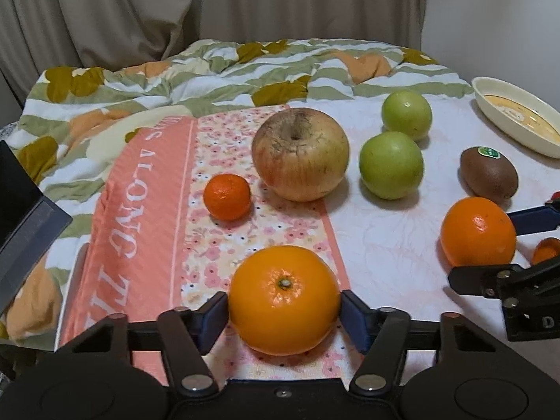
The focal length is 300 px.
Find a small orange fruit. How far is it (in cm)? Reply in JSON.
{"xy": [285, 302], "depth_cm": 13.1}
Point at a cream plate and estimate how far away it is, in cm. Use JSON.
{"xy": [519, 113], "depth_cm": 33.4}
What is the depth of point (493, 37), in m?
0.712
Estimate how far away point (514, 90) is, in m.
0.348
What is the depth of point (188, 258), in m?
0.203
